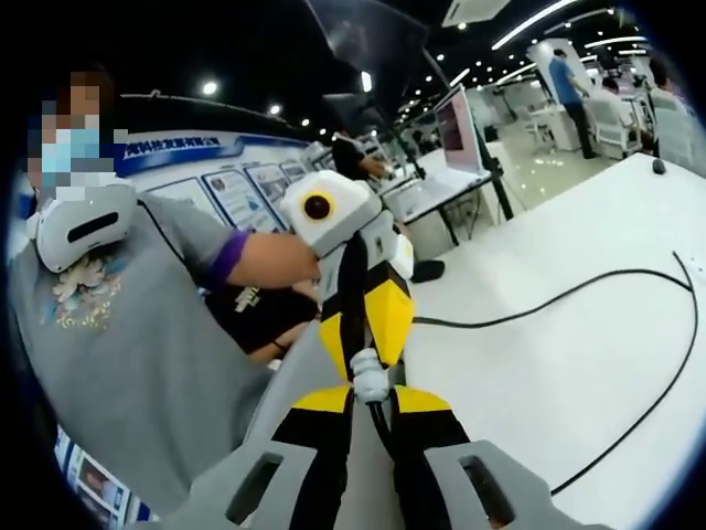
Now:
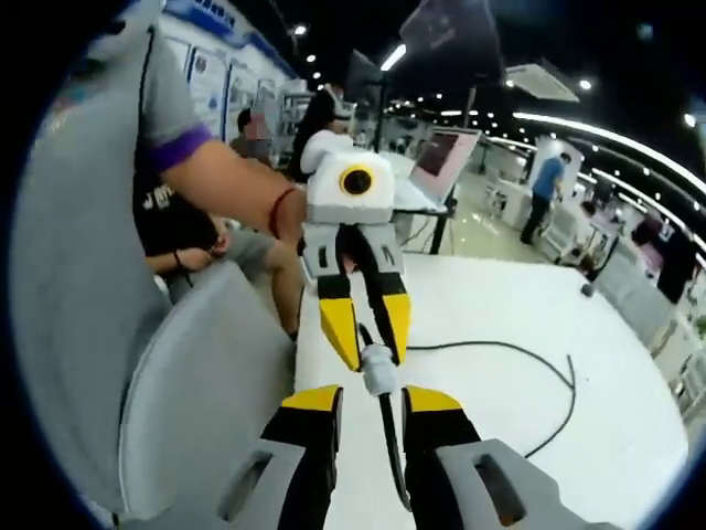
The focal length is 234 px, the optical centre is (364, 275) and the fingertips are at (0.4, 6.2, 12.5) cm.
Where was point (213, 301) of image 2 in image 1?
[303, 360]
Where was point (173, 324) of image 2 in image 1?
[272, 390]
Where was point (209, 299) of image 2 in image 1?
[299, 360]
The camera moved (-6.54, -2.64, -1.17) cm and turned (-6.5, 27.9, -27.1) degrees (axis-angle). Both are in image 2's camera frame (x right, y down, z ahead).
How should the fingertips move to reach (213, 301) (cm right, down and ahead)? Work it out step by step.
Same point in image 1: (303, 360)
Lens distortion: too large to triangulate
Depth ≈ 24.4 cm
Right of the camera ≈ -18.6 cm
Down from the camera ≈ 3.2 cm
From the fingertips = (right, down, depth) − fingertips = (-18.6, 3.2, 24.4) − (0.4, 6.2, 12.5) = (-19.0, -3.0, 11.9) cm
Between the fingers? no
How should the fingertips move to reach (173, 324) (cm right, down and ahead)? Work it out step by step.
Same point in image 1: (272, 390)
Lens distortion: too large to triangulate
Depth ≈ 18.7 cm
Right of the camera ≈ -20.6 cm
Down from the camera ≈ 5.2 cm
From the fingertips = (right, down, depth) − fingertips = (-20.6, 5.2, 18.7) − (0.4, 6.2, 12.5) = (-21.0, -1.0, 6.2) cm
Between the fingers? no
